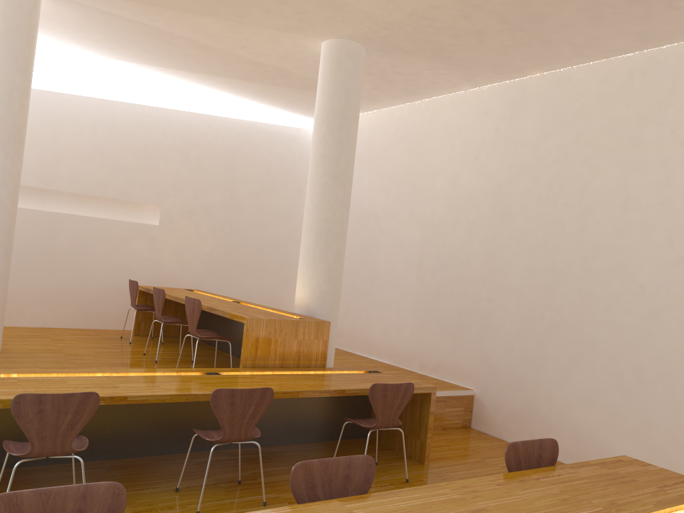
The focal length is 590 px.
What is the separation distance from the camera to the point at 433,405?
4.56m

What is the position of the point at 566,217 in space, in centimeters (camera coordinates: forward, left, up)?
(521, -198, 34)

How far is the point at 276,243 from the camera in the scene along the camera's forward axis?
8.71m

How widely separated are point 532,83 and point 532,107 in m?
0.24

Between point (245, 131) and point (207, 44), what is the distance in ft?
7.52

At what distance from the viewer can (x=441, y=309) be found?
6.41m

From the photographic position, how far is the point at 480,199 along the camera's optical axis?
20.0 feet

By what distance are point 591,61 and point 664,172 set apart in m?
1.25

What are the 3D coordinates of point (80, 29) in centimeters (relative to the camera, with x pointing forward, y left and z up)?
(612, 270, 234)

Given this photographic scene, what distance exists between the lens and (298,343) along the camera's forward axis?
4.78 meters

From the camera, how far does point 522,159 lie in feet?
18.7

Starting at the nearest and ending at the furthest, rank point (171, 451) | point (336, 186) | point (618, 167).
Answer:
point (171, 451) → point (618, 167) → point (336, 186)

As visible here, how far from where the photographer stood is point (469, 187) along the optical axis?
623 cm

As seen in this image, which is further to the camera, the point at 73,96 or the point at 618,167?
the point at 73,96

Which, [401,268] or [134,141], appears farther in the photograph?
[134,141]

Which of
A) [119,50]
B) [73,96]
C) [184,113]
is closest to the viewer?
[119,50]

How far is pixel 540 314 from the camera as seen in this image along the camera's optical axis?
5341mm

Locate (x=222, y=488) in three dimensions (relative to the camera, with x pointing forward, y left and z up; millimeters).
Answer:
(3664, 738, -1436)

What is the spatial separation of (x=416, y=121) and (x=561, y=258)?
2.68 m

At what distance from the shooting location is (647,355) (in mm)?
4494

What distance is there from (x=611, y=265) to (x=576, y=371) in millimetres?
933

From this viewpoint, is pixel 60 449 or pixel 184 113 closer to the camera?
pixel 60 449

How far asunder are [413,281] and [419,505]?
4.77 m
